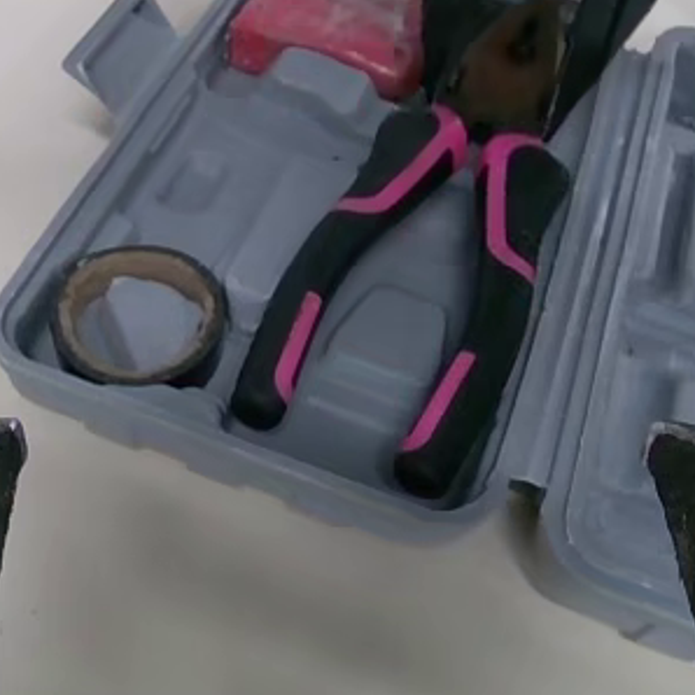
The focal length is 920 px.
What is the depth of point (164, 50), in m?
0.262
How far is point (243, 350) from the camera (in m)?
0.221
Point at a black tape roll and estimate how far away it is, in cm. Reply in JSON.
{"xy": [92, 274], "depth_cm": 22.6}
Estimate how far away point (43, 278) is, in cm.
22.2
